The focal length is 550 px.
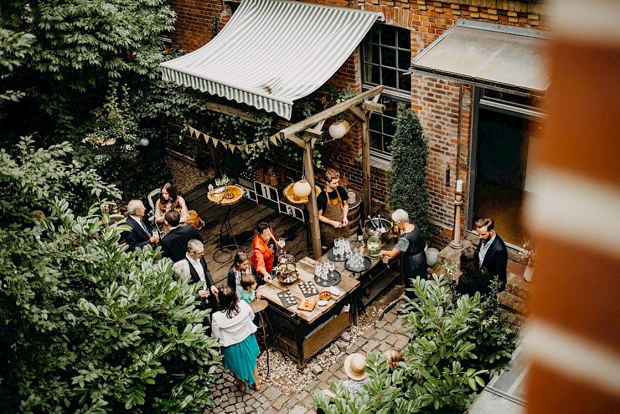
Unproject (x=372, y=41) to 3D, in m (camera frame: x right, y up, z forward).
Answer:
(0.97, 2.55, 8.55)

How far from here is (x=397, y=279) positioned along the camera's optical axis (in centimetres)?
856

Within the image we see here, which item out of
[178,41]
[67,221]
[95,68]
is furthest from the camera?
[178,41]

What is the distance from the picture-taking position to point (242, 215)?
10.8m

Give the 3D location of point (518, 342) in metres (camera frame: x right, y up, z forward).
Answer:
(2.00, -1.29, 5.29)

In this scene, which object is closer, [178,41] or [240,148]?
[240,148]

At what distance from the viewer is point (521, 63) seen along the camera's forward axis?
6.46 meters

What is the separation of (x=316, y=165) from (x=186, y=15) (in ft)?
15.7

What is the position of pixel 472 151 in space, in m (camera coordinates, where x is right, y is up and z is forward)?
(2.32, 0.80, 7.87)

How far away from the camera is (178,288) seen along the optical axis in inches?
209

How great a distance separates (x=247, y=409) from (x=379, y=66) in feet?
17.6

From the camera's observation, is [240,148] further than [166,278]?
Yes

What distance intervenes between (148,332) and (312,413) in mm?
2571

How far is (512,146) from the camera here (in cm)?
780

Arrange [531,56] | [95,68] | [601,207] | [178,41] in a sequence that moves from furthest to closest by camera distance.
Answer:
[178,41] > [95,68] > [531,56] > [601,207]

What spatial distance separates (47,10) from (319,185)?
526 cm

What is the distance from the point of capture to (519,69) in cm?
639

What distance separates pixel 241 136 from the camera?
9414 millimetres

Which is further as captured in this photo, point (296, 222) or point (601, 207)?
point (296, 222)

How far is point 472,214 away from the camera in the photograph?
845 cm

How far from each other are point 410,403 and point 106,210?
7.24 m

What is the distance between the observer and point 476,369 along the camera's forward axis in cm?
503

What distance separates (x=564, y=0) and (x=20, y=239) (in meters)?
4.85
